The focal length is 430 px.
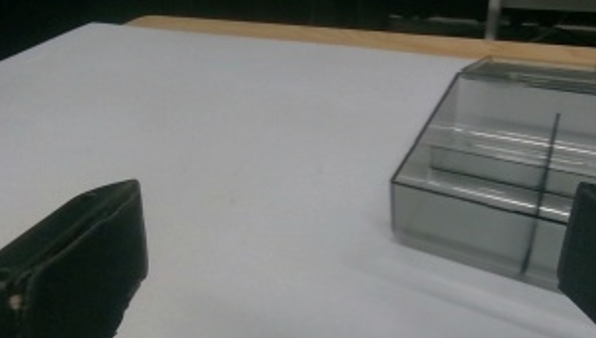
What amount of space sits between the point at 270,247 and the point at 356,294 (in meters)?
0.056

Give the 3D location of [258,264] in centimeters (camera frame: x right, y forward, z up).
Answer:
(-2.0, 22.3, -5.0)

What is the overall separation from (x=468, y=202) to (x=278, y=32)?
0.451m

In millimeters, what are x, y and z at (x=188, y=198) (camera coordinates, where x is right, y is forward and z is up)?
(-71, 277, -19)

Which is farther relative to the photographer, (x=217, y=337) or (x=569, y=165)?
(x=569, y=165)

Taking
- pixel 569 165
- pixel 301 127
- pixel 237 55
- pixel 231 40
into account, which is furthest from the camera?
pixel 231 40

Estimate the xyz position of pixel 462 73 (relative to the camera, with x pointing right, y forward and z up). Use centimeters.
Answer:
(10.5, 27.0, 6.1)

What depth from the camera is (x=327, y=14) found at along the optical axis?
5.441 ft

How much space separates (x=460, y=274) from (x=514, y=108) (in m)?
0.125

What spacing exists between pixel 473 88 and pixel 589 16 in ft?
5.323

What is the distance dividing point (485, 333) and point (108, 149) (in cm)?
29.5

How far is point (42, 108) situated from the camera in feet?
1.390

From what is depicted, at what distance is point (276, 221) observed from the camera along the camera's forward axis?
0.248 metres

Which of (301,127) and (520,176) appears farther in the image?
(301,127)

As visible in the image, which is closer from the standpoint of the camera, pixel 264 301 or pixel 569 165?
pixel 264 301

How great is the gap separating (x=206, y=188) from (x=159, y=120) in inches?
4.64

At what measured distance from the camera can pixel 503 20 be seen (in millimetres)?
1631

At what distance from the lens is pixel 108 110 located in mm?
398

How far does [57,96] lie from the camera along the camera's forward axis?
43.9cm

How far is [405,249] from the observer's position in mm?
218

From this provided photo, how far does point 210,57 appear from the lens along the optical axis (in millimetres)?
473

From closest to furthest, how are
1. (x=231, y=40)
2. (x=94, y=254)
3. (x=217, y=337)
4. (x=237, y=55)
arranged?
(x=94, y=254) < (x=217, y=337) < (x=237, y=55) < (x=231, y=40)

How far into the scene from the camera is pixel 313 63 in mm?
420
